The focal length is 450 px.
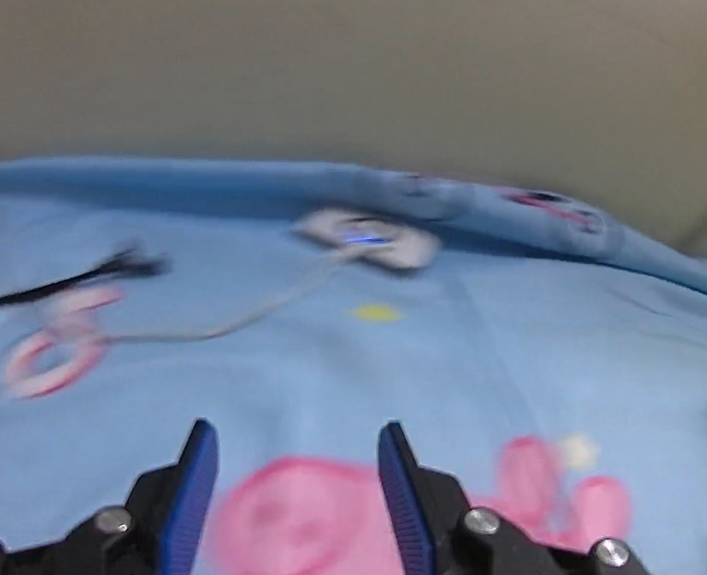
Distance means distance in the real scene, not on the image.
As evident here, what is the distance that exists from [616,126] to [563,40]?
0.298ft

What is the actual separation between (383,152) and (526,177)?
0.128 metres

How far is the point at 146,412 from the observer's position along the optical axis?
0.707 feet

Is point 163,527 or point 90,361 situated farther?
point 90,361

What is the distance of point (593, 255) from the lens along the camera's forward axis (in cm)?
36.2

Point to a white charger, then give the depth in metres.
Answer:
(367,239), 0.345 metres

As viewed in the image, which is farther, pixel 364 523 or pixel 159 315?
pixel 159 315

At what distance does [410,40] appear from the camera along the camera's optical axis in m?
0.302

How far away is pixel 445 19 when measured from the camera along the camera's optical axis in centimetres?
29.0

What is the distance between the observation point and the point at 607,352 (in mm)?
302

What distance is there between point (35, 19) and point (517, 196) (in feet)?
1.423

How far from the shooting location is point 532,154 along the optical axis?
35.8 cm

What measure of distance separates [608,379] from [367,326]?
17.6 cm

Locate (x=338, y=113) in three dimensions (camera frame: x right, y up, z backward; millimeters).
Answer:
(-9, 137, -341)

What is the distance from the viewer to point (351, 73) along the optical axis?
320 mm

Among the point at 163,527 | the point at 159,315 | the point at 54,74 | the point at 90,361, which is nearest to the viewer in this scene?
the point at 163,527

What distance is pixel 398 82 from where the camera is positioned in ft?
1.065

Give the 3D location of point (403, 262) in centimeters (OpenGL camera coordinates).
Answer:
(3.7, 1.8, -33.2)
